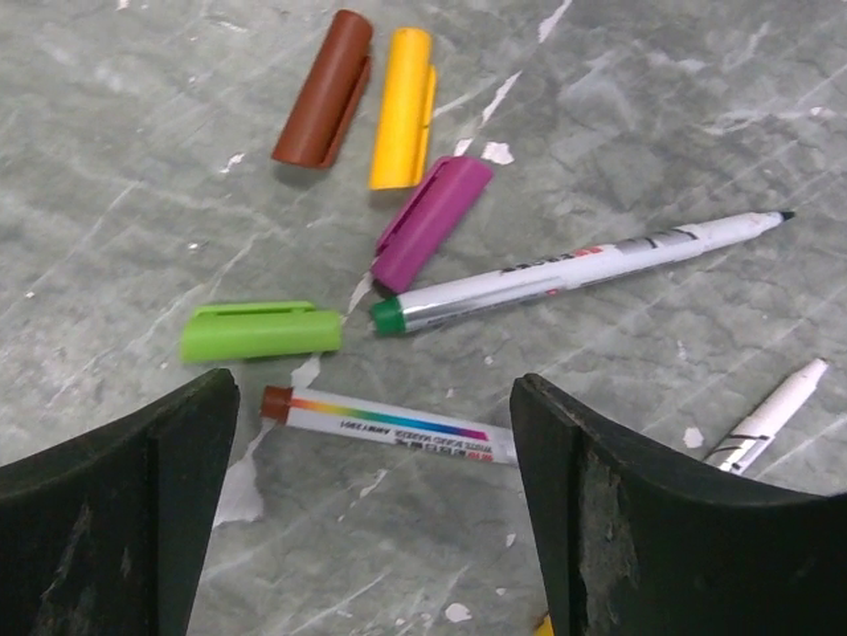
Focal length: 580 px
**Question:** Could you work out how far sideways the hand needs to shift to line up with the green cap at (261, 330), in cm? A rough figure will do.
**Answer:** 3 cm left

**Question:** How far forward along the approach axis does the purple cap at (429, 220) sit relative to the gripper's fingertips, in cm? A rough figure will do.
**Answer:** 4 cm

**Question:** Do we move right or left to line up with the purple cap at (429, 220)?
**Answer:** Right

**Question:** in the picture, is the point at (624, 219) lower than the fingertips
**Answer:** No

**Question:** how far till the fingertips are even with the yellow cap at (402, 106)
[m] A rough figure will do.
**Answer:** 0.06 m

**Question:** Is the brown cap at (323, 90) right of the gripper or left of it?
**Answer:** Left

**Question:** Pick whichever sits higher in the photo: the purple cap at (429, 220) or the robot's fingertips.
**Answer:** The purple cap at (429, 220)

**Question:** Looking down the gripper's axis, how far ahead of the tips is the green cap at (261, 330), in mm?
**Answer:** 13 mm

